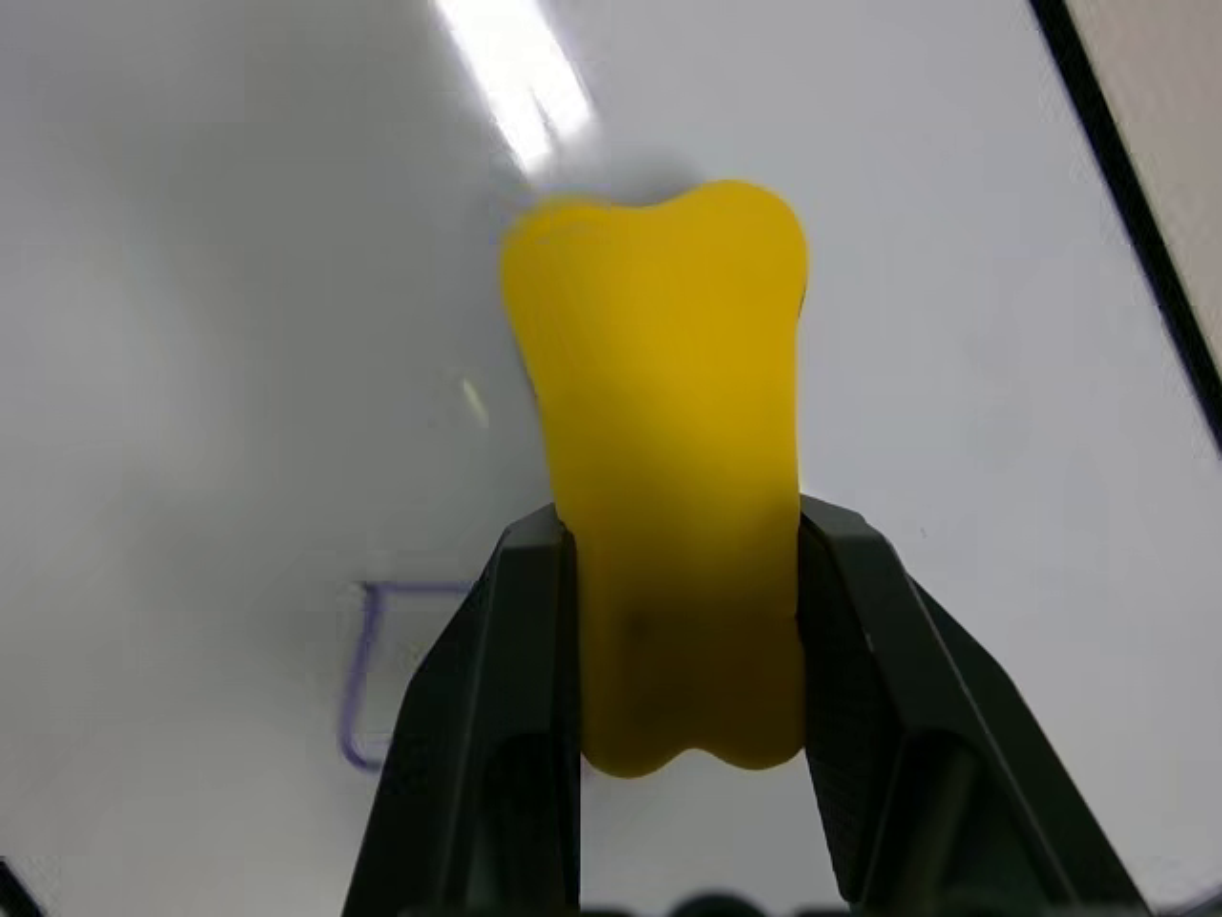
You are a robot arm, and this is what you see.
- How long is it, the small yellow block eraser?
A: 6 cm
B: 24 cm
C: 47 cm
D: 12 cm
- A
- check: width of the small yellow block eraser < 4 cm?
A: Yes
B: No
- A
